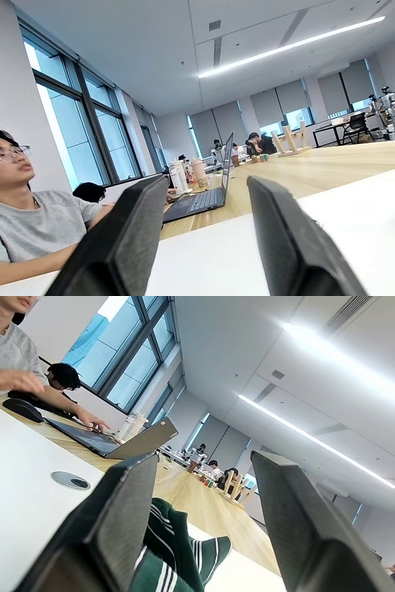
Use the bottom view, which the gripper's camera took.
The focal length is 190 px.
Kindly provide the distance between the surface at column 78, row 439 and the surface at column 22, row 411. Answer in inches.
6.9
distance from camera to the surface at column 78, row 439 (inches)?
24.1
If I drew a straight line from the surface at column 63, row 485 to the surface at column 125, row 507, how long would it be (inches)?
10.7
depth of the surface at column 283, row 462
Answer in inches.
3.0
